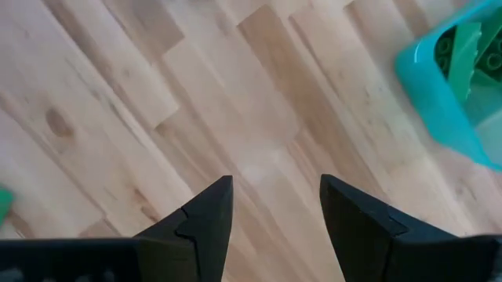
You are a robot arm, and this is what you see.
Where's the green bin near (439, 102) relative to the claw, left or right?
right
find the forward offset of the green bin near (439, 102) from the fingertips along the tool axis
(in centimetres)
11.1
